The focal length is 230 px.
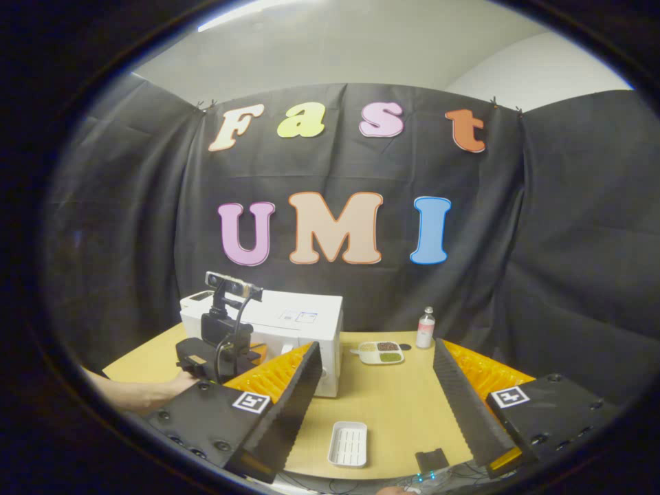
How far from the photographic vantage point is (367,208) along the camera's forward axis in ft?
2.740

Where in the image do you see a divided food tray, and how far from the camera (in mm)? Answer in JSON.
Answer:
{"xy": [381, 351], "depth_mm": 700}

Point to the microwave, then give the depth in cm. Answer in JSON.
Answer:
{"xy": [304, 323], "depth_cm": 51.1}

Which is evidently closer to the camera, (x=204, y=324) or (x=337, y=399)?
(x=204, y=324)

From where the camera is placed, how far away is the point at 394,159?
31.52 inches

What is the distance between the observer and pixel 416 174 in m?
0.789

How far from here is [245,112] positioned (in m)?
0.865

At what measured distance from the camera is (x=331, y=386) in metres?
0.456

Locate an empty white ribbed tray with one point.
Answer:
(348, 443)

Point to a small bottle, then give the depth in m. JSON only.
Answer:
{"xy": [425, 328], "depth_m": 0.699}

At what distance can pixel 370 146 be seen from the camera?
0.813 m

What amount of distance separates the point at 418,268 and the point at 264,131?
981 millimetres

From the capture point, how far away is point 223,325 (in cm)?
31.6

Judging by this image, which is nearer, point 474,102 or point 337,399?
point 337,399

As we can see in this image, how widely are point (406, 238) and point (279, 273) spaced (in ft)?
1.797

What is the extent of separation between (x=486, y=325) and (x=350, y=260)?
748 mm

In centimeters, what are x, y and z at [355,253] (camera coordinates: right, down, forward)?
(9.8, 2.6, 86.0)

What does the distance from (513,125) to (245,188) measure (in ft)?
4.316

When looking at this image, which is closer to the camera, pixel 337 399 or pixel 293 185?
pixel 337 399

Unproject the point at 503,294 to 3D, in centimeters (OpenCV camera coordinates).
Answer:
(77.1, 24.6, 74.5)

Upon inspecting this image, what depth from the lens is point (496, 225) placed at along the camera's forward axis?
735 mm
